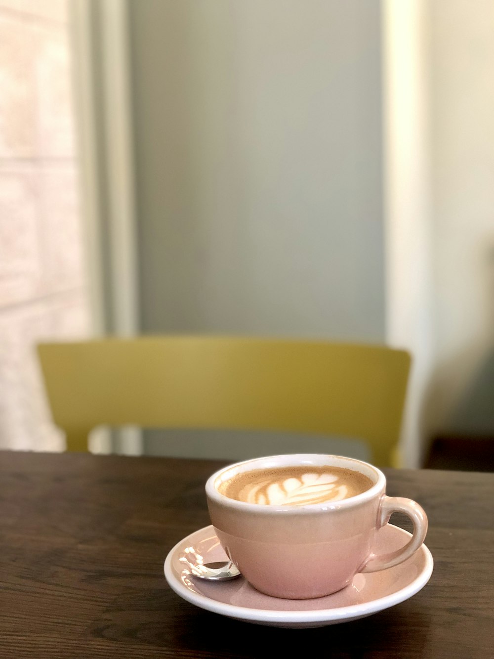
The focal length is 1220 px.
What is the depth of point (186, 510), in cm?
87.7
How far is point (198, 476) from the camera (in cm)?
96.8
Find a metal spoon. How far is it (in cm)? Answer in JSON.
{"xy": [216, 571], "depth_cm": 70.7}
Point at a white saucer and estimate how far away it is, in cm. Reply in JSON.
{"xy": [297, 611], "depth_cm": 65.2}
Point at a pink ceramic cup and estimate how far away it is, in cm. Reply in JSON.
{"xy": [308, 531], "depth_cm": 66.5}
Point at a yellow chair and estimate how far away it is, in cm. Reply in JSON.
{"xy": [228, 386], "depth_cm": 136.8}
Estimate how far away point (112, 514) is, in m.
0.88
